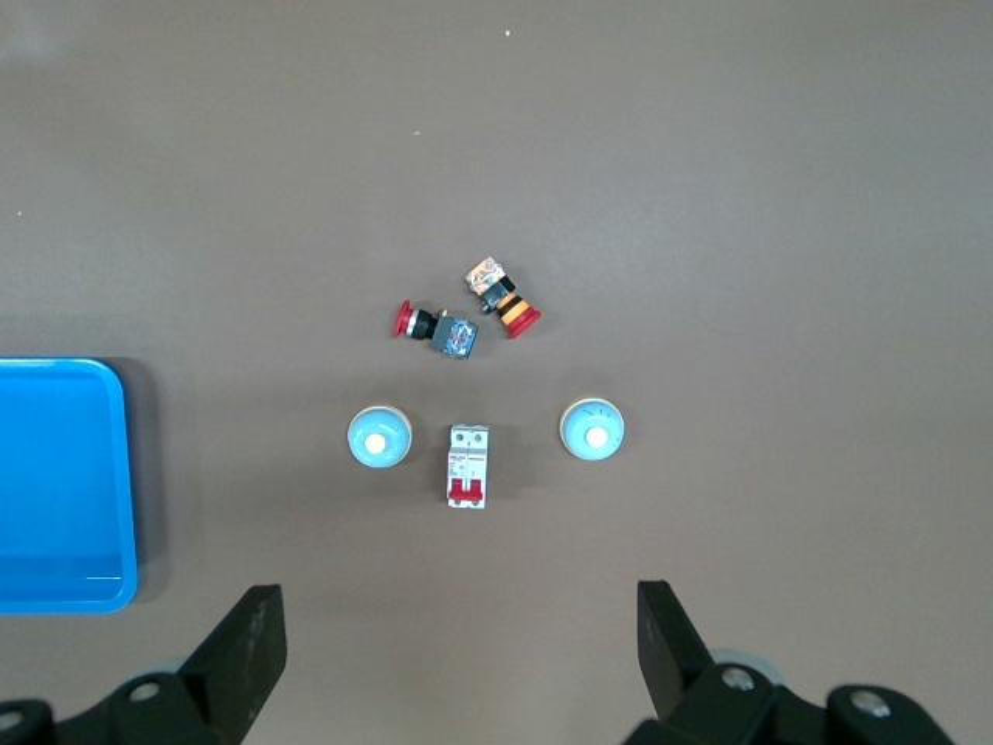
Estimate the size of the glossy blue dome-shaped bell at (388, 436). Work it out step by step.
Real size ≈ 6.2 cm
Endpoints: (348, 436), (411, 436)
Size in the image = 411 - 348 = 63 px
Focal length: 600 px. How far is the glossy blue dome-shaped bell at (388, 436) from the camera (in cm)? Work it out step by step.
Distance = focal length × real size / size in the image = 600 × 6.2 / 63 = 59.0 cm
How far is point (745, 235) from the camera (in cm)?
59.4
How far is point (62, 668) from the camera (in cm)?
65.2
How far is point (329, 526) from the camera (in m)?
0.631
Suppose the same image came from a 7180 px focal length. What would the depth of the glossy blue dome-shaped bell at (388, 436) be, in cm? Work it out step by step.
Distance = focal length × real size / size in the image = 7180 × 6.2 / 63 = 706.6 cm
